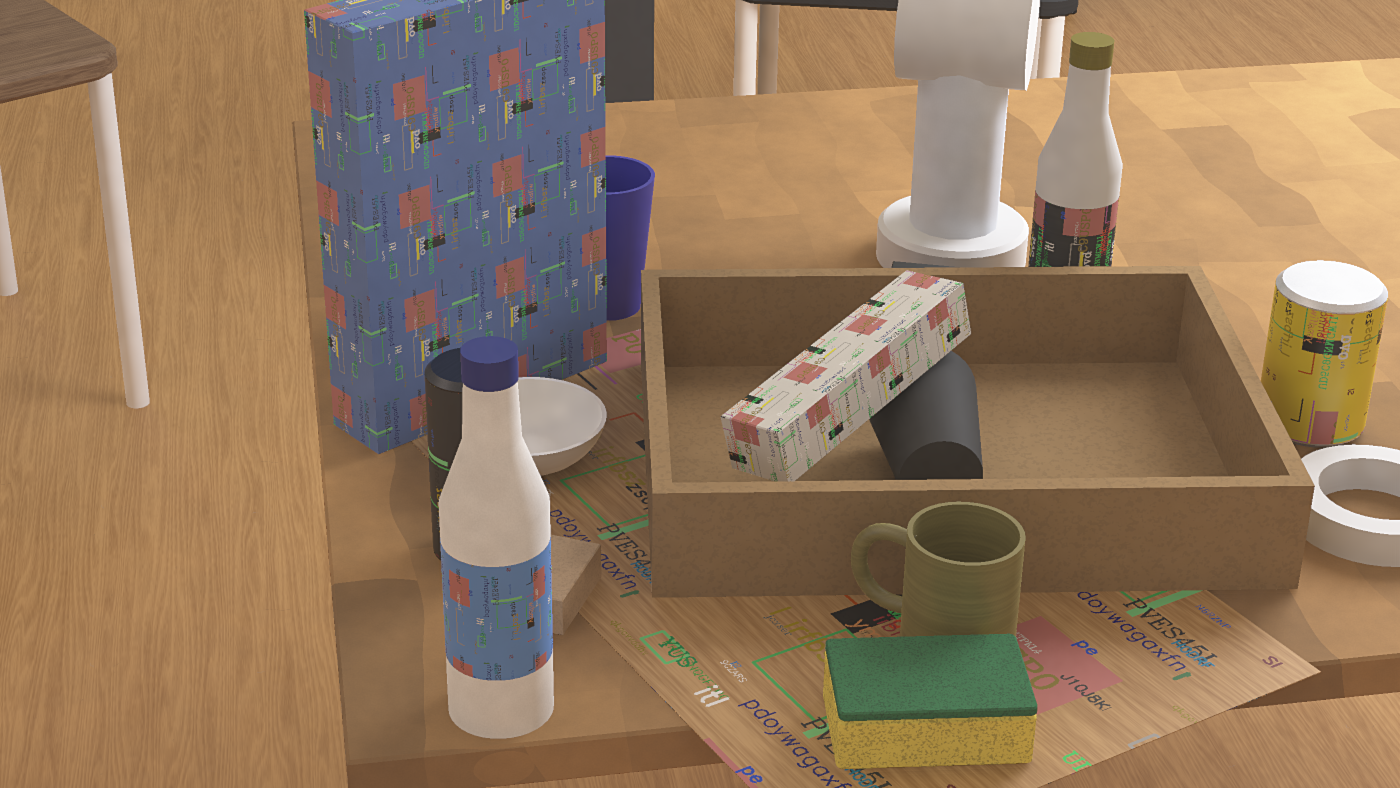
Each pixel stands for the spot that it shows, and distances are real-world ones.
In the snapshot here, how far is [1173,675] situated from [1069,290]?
0.381 m

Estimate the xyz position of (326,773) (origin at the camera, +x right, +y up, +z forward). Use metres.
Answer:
(-0.361, -0.366, 2.263)

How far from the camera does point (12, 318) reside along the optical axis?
3.075 m

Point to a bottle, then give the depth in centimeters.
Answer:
(496, 558), 125.3 centimeters

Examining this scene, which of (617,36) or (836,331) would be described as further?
(617,36)

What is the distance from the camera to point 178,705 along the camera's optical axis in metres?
2.354

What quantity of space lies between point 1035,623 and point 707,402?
1.072ft

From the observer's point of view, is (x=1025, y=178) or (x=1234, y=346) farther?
(x=1025, y=178)

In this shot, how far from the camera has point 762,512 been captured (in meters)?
1.407

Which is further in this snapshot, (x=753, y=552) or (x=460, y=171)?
(x=460, y=171)

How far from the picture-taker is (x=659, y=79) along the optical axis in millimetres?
3838

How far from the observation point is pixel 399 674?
1.363 m

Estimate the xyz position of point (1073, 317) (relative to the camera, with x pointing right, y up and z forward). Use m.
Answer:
(0.267, 0.055, 1.679)

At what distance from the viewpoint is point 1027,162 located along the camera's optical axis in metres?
2.020

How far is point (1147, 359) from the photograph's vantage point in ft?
5.573

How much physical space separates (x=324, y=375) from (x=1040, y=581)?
1.792 ft

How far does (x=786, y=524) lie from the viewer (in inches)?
55.60

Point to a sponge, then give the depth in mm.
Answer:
(928, 701), 1281 mm

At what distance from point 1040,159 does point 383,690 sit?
63.4cm
